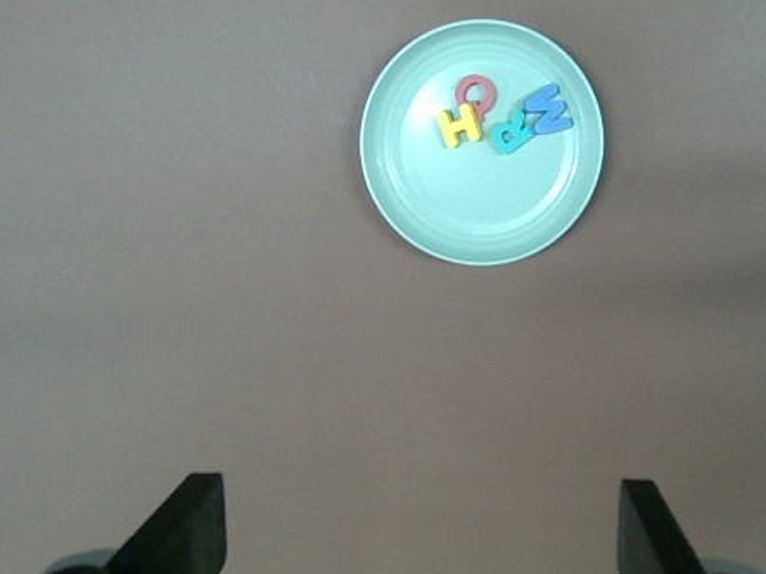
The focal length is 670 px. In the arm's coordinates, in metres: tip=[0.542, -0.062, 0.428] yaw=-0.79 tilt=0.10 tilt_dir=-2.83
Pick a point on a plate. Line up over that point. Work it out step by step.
Plate: at (488, 199)
Spot straight below the gripper: (475, 245)
Gap right in the picture ≈ 0.011 m
Gap up in the picture ≈ 0.038 m
Picture right, in the arm's axes = (cos(yaw), sin(yaw)) = (cos(-0.79), sin(-0.79)) = (0.704, -0.710)
Picture up, in the arm's axes = (-sin(yaw), cos(yaw)) = (0.710, 0.704)
Move = gap right × picture right + gap up × picture up = 0.011 × (0.704, -0.710) + 0.038 × (0.710, 0.704) = (0.035, 0.019) m
New position = tip + move = (0.542, -0.062) + (0.035, 0.019) = (0.577, -0.043) m
Length of the move = √(0.035² + 0.019²) = 0.040 m
Lined up before moving (within 0.02 m)? 0.040 ≥ 0.02, so no
